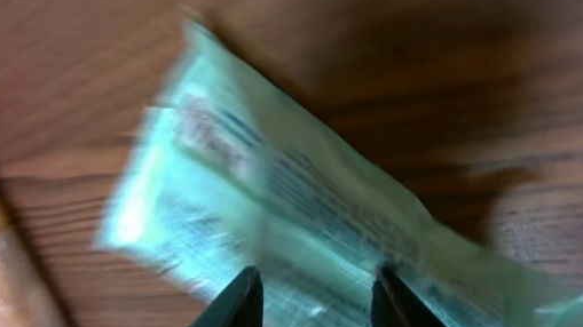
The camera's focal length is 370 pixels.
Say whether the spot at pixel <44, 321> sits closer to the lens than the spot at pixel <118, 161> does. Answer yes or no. No
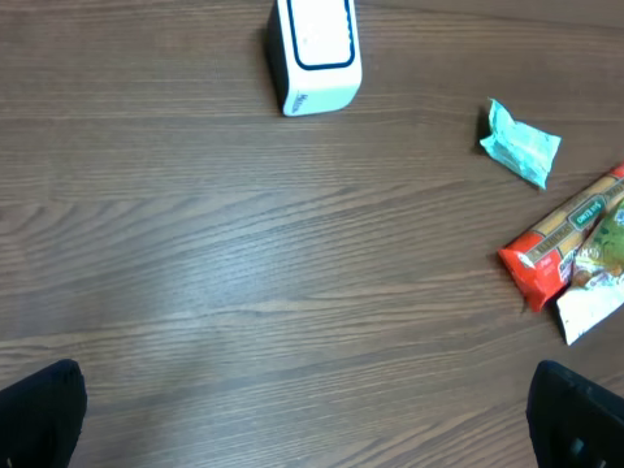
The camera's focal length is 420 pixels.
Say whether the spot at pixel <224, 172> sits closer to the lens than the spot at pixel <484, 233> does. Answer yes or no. Yes
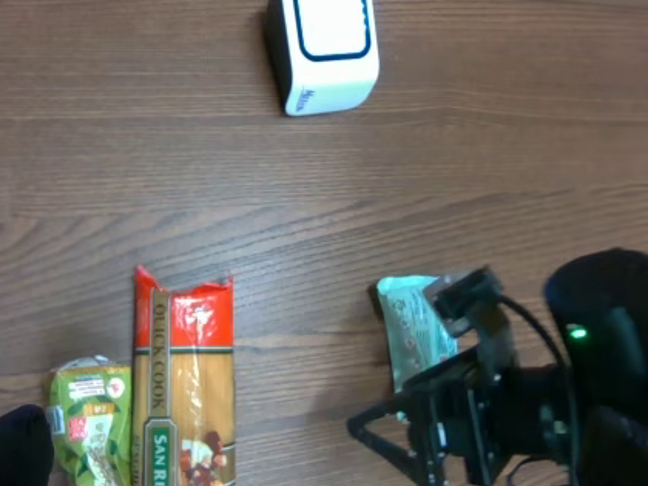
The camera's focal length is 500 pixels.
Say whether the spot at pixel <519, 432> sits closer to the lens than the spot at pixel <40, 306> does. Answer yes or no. Yes
